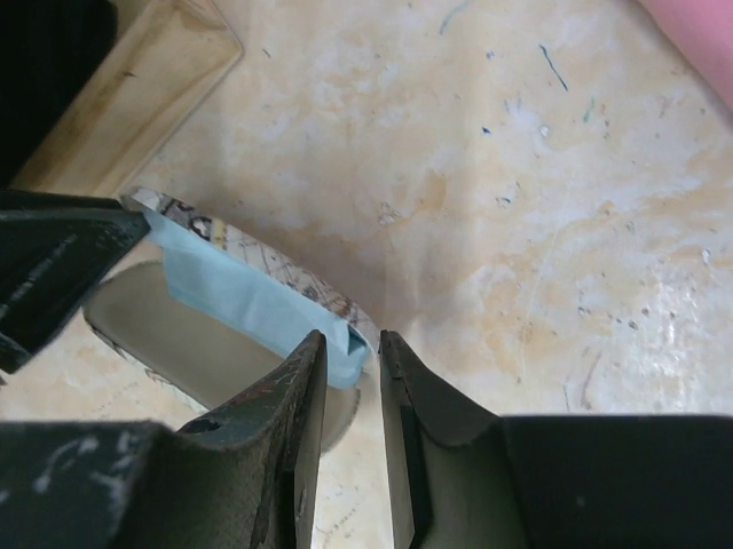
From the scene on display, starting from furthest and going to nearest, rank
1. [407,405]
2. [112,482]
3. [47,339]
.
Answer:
[47,339] > [407,405] > [112,482]

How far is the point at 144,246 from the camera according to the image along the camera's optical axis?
0.936ft

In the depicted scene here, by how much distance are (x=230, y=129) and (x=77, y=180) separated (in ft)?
0.310

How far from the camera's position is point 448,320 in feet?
0.722

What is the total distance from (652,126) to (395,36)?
0.416 feet

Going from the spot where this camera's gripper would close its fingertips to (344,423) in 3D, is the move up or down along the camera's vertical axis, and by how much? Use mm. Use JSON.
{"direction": "down", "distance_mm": 48}

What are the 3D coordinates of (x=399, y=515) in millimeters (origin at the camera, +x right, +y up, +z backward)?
(7, -54, -102)

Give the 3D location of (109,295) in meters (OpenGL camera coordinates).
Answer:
(-0.143, -0.010, -0.247)

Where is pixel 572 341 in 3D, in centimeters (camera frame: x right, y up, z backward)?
(9.2, -2.8, -20.1)

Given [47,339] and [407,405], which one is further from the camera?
[47,339]

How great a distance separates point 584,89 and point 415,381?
16.7 cm

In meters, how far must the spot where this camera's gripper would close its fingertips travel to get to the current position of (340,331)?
0.050

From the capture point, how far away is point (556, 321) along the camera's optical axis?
203mm

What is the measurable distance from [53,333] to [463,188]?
193 mm

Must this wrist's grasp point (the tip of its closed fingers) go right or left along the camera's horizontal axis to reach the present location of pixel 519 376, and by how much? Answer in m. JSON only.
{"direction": "right", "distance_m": 0.075}

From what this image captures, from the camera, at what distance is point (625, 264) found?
192 mm

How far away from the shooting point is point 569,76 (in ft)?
0.649

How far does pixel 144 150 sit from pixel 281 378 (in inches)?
9.13

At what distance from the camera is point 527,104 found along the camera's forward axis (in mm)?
204

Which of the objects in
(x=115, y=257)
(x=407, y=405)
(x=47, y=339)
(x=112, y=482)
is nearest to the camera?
(x=112, y=482)

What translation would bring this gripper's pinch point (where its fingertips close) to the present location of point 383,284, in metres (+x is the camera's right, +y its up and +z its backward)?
(0.012, 0.017, -0.082)

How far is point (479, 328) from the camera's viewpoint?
21.5cm

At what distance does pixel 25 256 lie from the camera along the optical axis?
0.177 meters

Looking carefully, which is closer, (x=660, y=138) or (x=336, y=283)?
(x=660, y=138)

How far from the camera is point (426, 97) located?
221 millimetres

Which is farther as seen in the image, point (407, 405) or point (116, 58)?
point (116, 58)

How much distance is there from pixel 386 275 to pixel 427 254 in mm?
24
